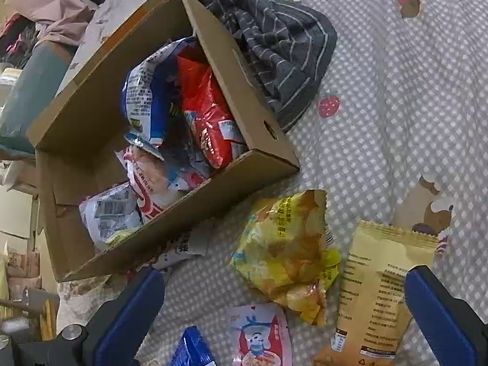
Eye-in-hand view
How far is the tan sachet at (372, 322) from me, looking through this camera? Depth: 16.0 centimeters.
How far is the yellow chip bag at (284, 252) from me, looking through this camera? Depth: 16.9 centimeters.
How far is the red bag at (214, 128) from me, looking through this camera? Depth: 18.8 centimeters.
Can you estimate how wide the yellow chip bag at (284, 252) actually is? roughly 6.4 centimeters
